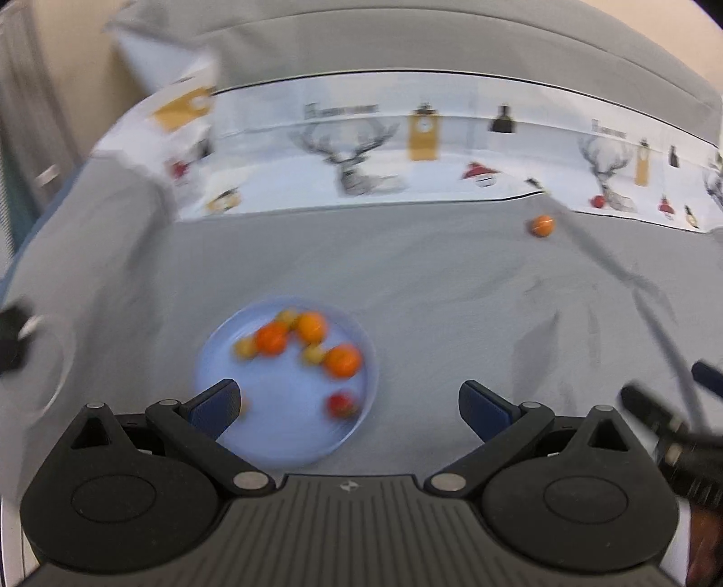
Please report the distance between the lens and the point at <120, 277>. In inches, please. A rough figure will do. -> 13 in or so.
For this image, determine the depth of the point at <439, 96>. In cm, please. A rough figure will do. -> Maybe 52 cm.
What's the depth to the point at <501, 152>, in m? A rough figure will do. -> The camera is 0.59 m from the point at <501, 152>.
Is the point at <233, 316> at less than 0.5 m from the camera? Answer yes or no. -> yes
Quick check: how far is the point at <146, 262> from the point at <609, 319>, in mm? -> Close to 672 mm.
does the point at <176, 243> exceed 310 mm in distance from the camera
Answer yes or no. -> yes
